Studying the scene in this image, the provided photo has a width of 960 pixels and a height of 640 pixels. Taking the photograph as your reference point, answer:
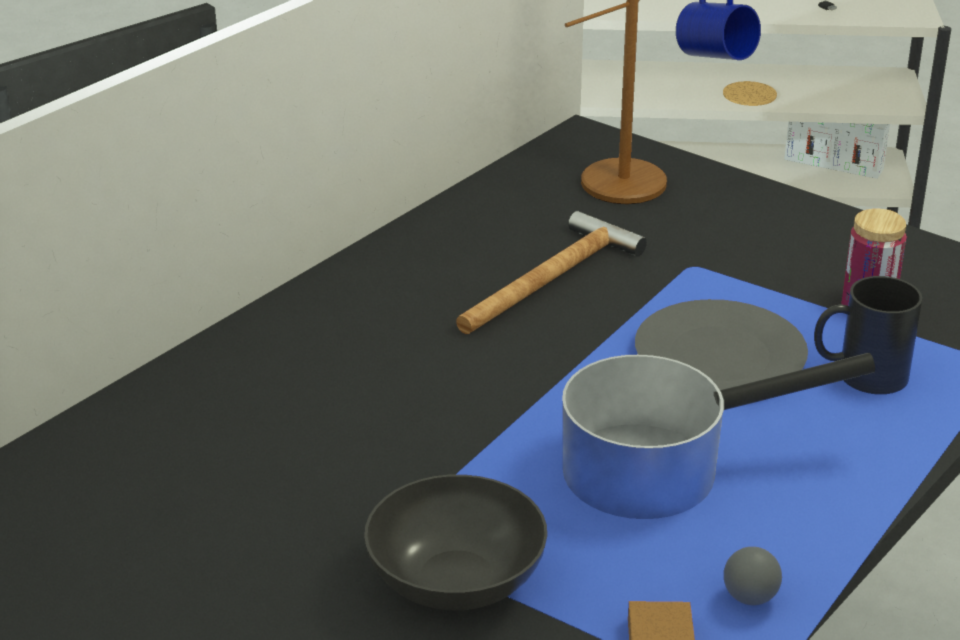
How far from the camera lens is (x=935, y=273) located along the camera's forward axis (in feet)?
7.088

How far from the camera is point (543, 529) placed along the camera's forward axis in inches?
64.56

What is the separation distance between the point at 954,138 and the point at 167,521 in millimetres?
3004

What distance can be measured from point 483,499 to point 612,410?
22.5 cm

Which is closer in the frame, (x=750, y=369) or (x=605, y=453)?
(x=605, y=453)

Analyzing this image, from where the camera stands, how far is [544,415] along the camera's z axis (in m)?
1.898

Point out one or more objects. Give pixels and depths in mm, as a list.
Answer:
- plate [724, 340]: 2020 mm
- ball [752, 575]: 1596 mm

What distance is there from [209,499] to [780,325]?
0.727m

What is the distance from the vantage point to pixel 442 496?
5.619ft

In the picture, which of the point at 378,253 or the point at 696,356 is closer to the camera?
the point at 696,356

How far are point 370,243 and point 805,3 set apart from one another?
40.53 inches

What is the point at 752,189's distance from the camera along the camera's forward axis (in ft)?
7.730

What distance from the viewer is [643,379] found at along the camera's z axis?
1844 mm

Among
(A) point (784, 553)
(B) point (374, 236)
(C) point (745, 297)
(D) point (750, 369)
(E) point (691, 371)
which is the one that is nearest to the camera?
(A) point (784, 553)

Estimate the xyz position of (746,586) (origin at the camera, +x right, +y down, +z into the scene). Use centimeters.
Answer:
(25.6, 25.6, 159.8)

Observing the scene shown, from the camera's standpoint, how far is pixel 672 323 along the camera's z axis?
2.041 m

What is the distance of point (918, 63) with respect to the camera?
299.3 centimetres

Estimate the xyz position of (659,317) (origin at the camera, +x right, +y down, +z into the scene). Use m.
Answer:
(0.221, -0.003, 2.046)
